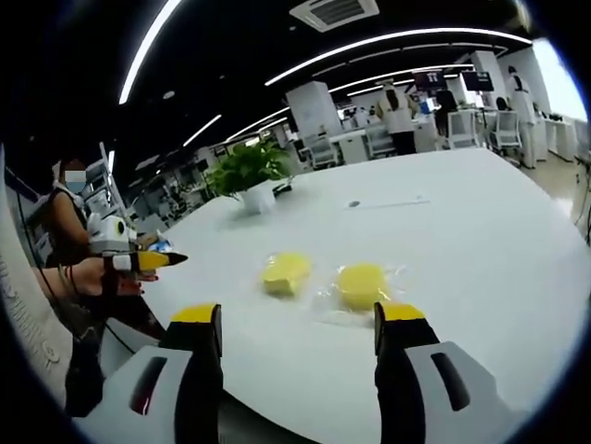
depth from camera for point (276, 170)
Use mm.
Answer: Around 868 millimetres.
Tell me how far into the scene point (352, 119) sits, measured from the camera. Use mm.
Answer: Around 5136 millimetres.
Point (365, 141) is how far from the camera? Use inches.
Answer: Around 117.0 inches.
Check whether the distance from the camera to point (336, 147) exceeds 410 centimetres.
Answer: No.
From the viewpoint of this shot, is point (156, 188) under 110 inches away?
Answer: No.
